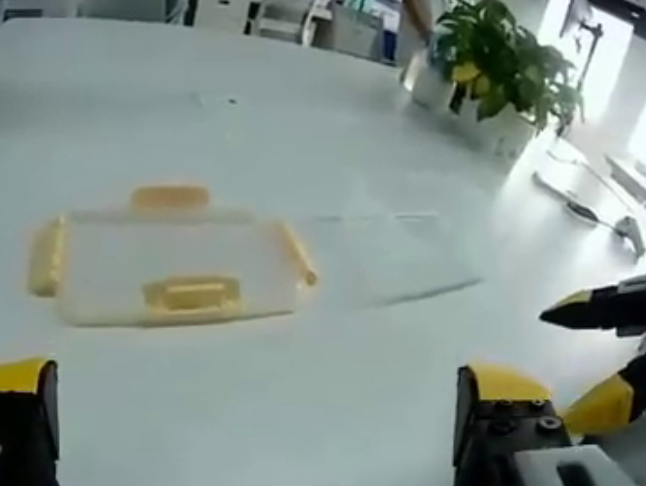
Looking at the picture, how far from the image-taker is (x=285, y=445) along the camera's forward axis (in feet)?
0.633

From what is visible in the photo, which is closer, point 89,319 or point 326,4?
point 89,319

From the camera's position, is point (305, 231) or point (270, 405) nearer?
point (270, 405)

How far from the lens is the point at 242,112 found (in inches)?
20.35

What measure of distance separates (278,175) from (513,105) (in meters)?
0.598

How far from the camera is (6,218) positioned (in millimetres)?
223

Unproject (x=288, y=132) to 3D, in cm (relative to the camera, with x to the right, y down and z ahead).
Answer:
(-4.6, -15.3, 51.1)

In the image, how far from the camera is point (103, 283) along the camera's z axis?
225 mm

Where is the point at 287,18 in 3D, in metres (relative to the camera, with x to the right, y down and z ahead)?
(-0.264, -1.944, 2.905)

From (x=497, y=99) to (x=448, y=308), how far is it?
57.0 centimetres

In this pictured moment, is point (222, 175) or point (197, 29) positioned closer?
point (222, 175)

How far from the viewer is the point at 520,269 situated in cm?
43.4

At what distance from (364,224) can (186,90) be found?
35.2 centimetres

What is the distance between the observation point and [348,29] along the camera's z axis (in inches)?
108.02

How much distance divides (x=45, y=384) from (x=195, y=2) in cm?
318.7

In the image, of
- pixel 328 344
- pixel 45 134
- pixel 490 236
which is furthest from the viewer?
pixel 490 236

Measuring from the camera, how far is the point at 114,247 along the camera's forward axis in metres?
0.252

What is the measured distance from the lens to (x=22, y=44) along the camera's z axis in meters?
0.503

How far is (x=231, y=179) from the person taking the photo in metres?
0.374

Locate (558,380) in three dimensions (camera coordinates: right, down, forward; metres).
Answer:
(0.230, 0.138, 0.298)

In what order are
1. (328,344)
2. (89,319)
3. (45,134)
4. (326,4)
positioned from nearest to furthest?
1. (89,319)
2. (328,344)
3. (45,134)
4. (326,4)

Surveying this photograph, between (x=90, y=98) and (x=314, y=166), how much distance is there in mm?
316

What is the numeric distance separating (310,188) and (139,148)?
191 mm
